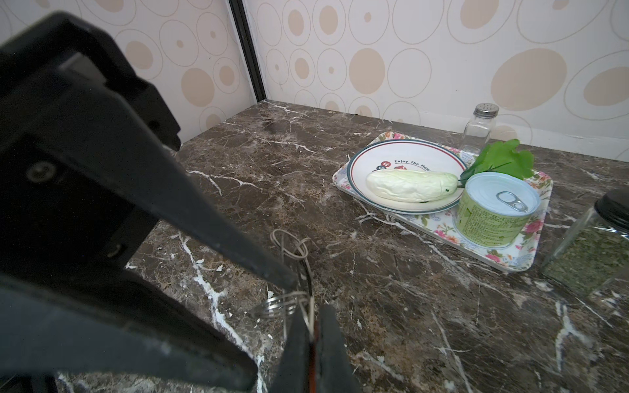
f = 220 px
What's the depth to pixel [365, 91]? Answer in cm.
62.1

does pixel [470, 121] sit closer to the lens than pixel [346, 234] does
nope

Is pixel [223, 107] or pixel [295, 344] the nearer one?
pixel [295, 344]

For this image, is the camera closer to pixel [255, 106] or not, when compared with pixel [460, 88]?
nope

